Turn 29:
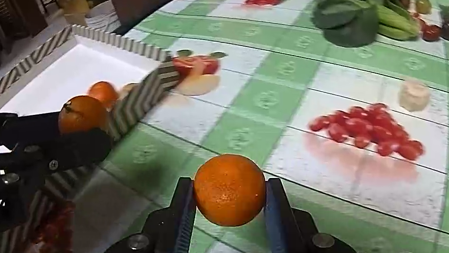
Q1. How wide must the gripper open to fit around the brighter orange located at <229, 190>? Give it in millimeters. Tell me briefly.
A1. Somewhere near 29 mm.

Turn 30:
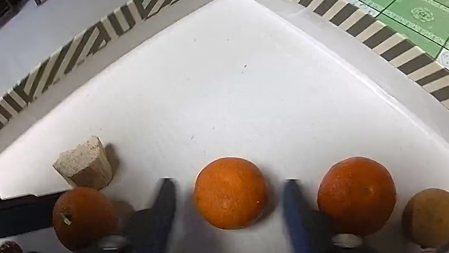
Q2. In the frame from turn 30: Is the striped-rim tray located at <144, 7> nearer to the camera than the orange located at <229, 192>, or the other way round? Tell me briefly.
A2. The orange.

